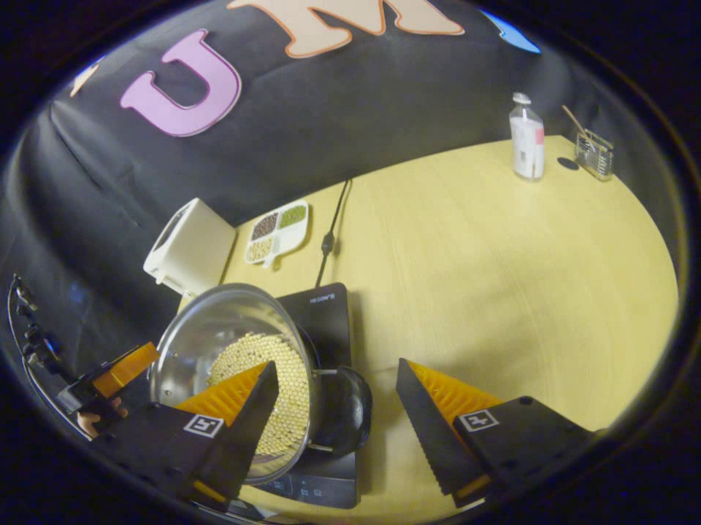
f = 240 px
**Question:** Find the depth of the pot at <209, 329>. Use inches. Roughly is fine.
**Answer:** approx. 10 inches

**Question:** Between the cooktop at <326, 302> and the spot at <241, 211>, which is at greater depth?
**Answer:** the spot at <241, 211>

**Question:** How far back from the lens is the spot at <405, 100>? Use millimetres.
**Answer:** approx. 335 millimetres

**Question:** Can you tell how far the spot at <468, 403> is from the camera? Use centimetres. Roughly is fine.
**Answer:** approx. 8 centimetres

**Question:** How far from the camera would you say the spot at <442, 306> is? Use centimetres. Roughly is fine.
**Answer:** approx. 22 centimetres

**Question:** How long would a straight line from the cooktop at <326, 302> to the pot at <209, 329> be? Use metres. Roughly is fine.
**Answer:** approx. 0.16 metres

